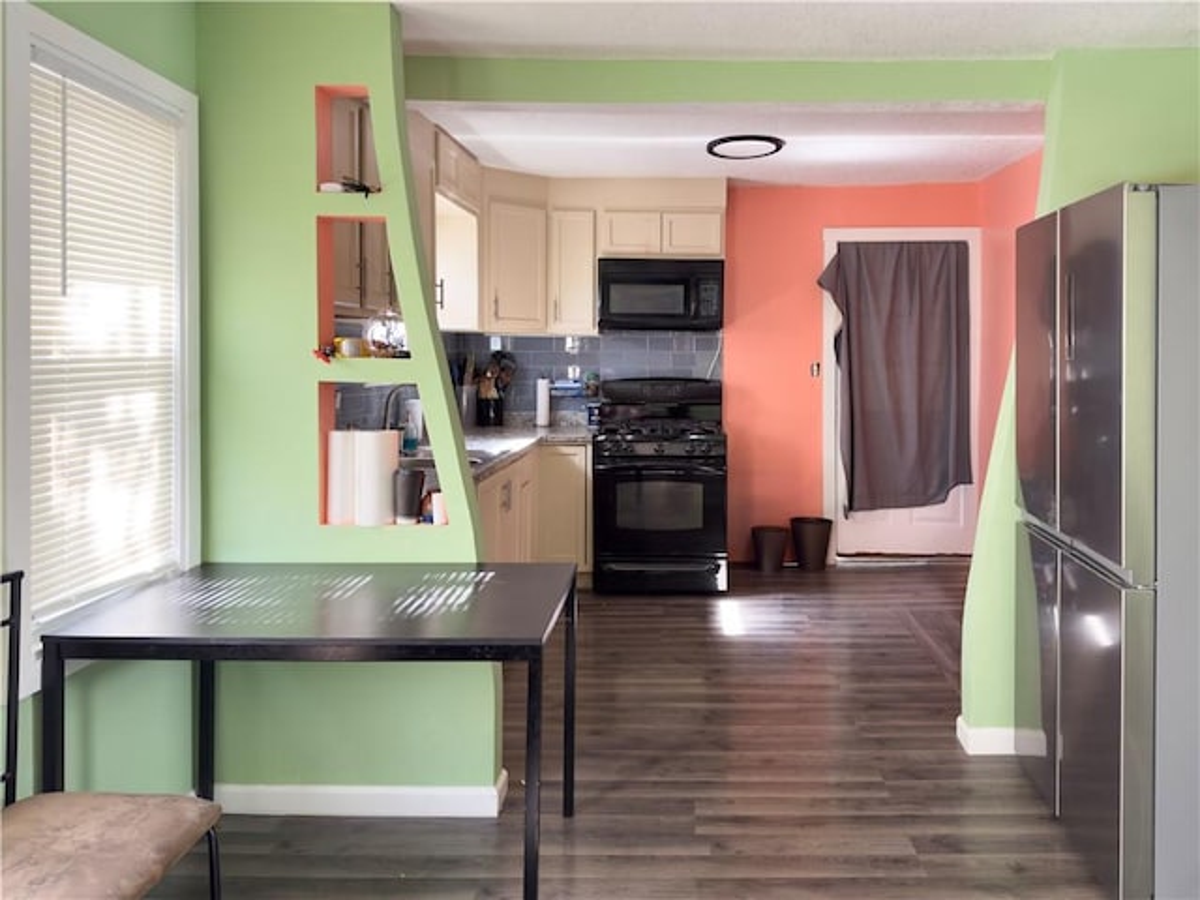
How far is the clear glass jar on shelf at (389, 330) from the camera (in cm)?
472.3
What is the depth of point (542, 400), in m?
6.60
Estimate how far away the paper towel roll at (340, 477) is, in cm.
303.1
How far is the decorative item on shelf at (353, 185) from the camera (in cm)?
293.4
